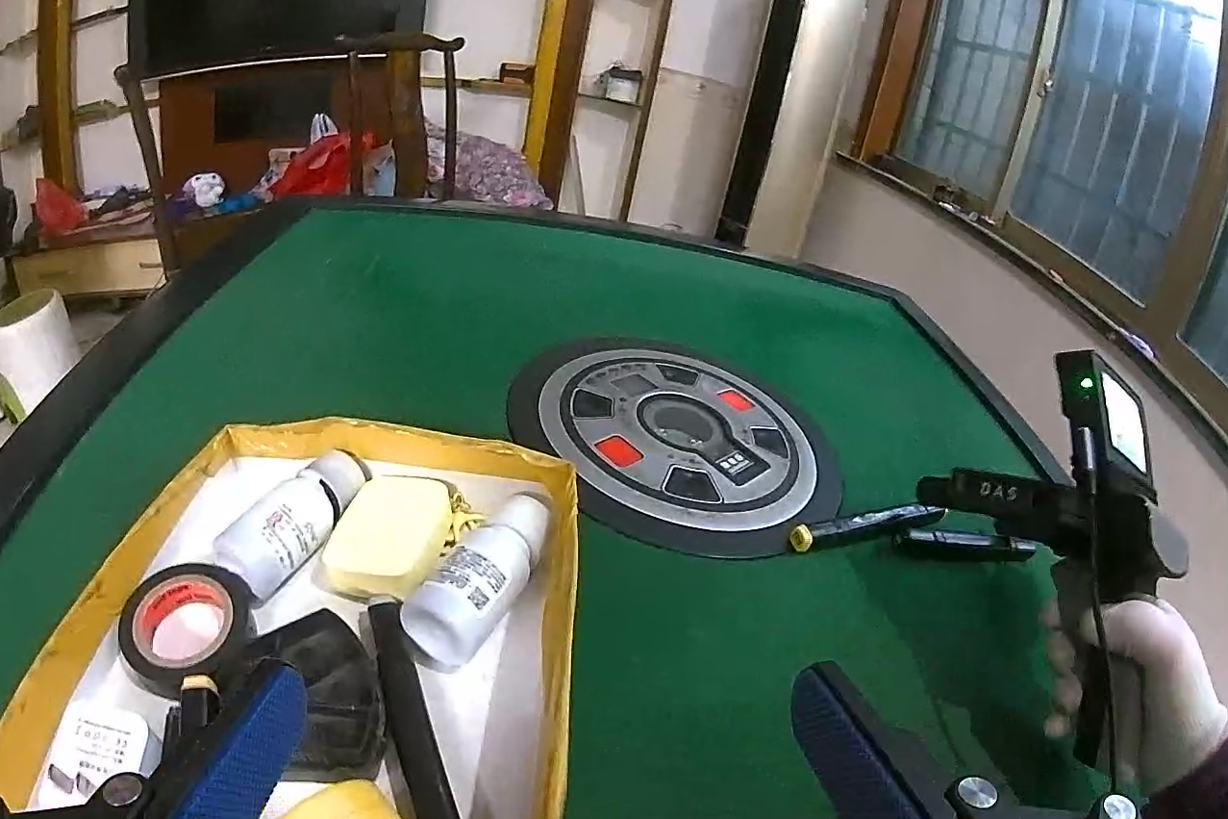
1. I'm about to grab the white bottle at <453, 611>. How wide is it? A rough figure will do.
3 cm
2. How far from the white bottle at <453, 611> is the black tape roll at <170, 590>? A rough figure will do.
13 cm
